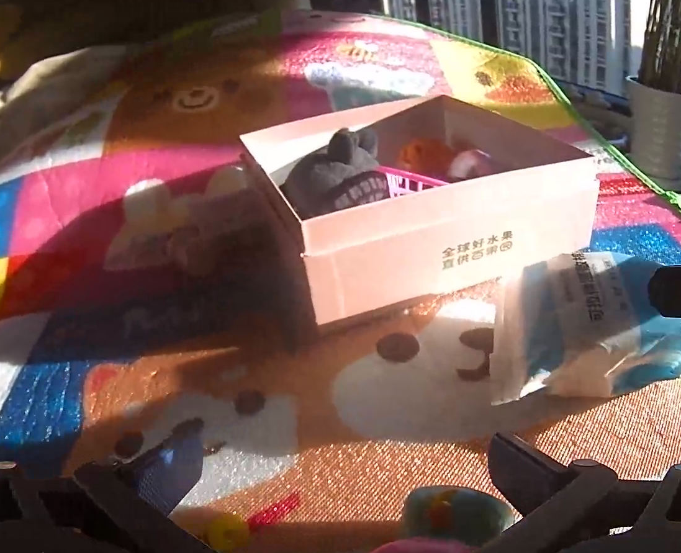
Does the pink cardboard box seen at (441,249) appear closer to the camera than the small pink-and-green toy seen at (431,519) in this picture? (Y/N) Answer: N
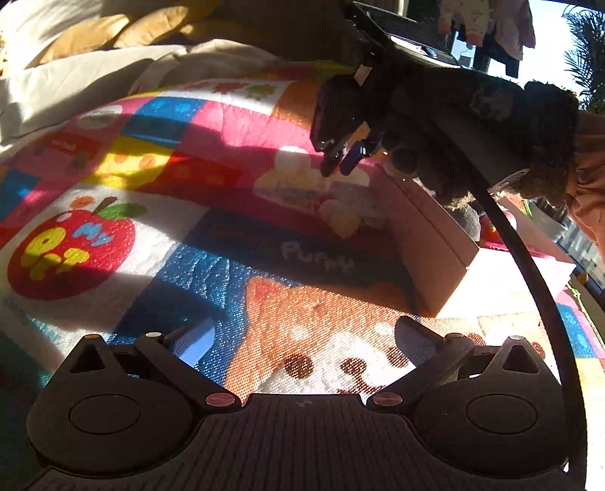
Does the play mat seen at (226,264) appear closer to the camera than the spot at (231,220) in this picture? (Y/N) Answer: Y
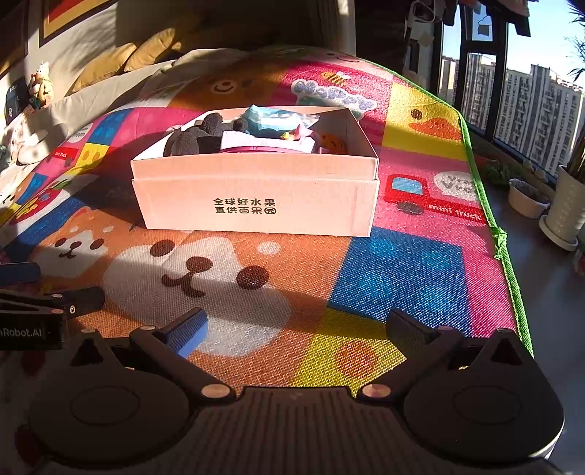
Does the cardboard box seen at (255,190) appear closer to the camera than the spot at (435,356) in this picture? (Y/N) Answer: N
